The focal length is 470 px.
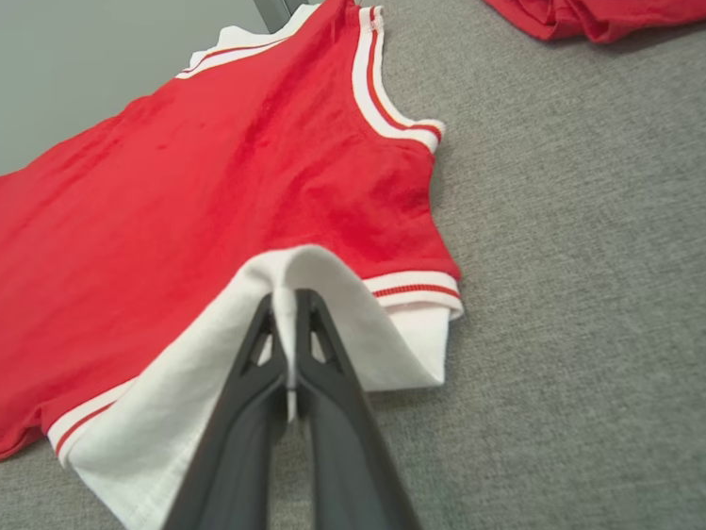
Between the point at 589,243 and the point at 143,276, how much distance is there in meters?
0.17

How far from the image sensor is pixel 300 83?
0.857 ft

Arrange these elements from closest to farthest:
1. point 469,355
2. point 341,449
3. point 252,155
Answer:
point 341,449 < point 469,355 < point 252,155

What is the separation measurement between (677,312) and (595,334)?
0.79 inches

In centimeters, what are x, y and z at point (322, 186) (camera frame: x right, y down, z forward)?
(-1.2, -3.2, 18.8)

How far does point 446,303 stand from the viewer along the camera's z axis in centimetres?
14.4

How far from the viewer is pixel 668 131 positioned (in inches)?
6.53

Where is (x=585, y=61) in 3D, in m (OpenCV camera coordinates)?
(0.090, -0.080, 0.199)

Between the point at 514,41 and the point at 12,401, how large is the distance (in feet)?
0.89

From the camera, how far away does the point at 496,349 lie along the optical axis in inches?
5.55

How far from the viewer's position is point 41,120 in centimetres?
64.7

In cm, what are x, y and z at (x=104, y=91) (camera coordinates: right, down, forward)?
(-36.6, -25.9, 64.0)

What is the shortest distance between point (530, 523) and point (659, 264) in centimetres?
7.8

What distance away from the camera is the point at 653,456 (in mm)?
119

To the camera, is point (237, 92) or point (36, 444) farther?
point (237, 92)

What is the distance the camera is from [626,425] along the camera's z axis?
4.86 inches

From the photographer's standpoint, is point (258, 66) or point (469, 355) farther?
point (258, 66)

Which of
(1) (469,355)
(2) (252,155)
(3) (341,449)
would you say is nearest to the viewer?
(3) (341,449)

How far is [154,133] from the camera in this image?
0.999 ft

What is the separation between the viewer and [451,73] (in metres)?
0.22

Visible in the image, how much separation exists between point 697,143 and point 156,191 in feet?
0.75

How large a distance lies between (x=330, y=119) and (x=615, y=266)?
13.8 centimetres

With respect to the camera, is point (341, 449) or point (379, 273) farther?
point (379, 273)
